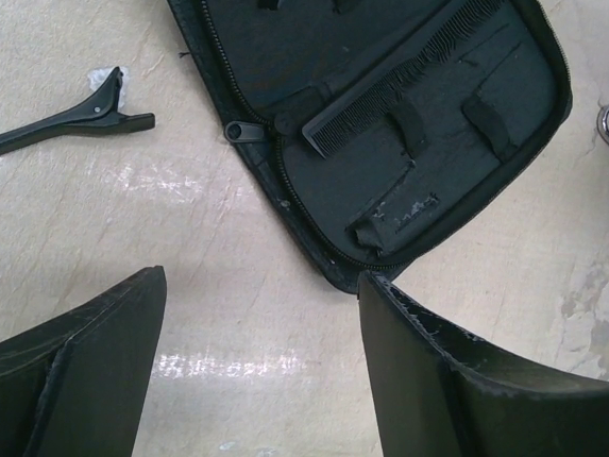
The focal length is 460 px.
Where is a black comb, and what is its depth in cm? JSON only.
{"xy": [425, 48], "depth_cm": 25.1}
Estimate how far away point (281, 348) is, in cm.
22.7
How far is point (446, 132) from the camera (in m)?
0.257
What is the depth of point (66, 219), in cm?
18.6
